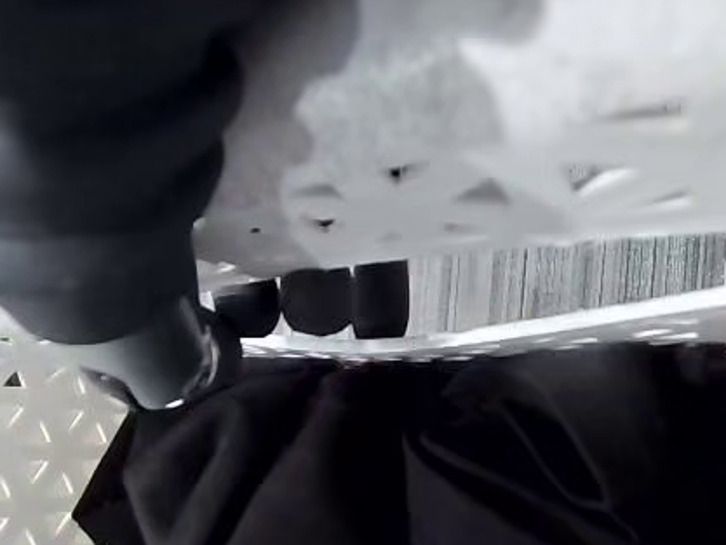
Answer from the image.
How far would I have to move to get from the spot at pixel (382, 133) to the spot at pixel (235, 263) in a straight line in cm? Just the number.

5.8

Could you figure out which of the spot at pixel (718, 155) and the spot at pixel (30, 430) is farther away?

spot at pixel (30, 430)

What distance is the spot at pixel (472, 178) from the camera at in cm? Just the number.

7.1

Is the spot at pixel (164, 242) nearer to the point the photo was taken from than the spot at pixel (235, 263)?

Yes.

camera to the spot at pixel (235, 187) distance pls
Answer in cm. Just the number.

7.9

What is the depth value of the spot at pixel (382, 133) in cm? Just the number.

6.3

